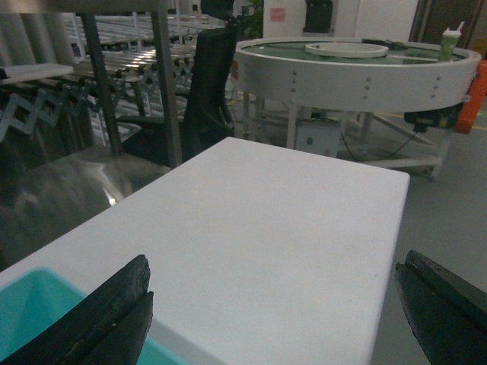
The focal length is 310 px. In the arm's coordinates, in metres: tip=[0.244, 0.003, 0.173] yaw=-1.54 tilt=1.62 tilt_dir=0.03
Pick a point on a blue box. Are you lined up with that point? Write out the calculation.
Blue box: pixel (31, 304)
Where the gripper would land if it went straight down: below the image
Gap right in the image ≈ -0.227 m
Gap up in the image ≈ 0.140 m
Image right, in the arm's axes = (cos(yaw), sin(yaw)) = (cos(-1.54), sin(-1.54)) = (0.031, -1.000)
Image up, in the arm's axes = (-sin(yaw), cos(yaw)) = (1.000, 0.031)
Move = gap right · image right + gap up · image up = -0.227 · (0.031, -1.000) + 0.140 · (1.000, 0.031) = (0.133, 0.231) m
Goal = tip + move = (0.244, 0.003) + (0.133, 0.231) = (0.377, 0.234) m
Distance to move = √(0.133² + 0.231²) = 0.267 m
Lined up (within 0.02 m)? 0.267 ≥ 0.02, so no
